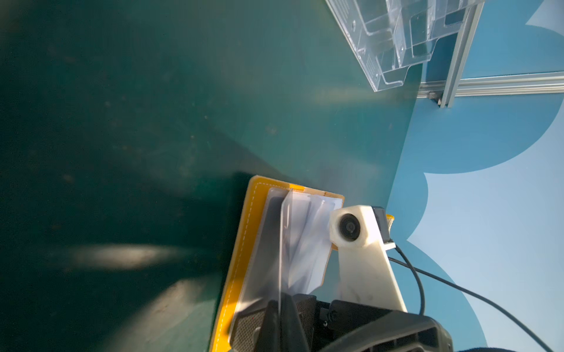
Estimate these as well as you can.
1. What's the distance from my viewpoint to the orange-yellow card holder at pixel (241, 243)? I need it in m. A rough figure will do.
0.11 metres
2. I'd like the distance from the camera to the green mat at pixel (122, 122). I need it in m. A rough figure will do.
0.06 metres
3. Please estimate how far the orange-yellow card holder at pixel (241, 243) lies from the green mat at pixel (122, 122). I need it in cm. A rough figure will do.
7 centimetres
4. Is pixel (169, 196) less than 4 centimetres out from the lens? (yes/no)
no
